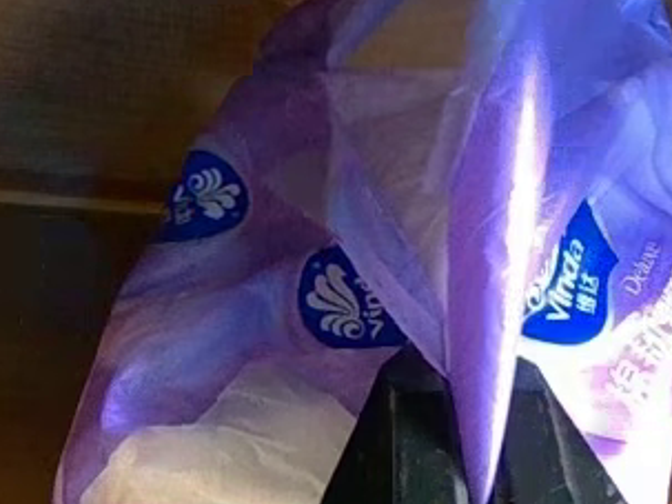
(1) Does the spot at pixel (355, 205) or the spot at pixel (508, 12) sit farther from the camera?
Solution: spot at pixel (355, 205)
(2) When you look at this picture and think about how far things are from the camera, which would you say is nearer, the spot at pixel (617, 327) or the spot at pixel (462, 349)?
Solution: spot at pixel (462, 349)
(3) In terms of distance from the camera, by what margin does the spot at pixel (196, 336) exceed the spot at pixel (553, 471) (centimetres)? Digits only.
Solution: 5.2
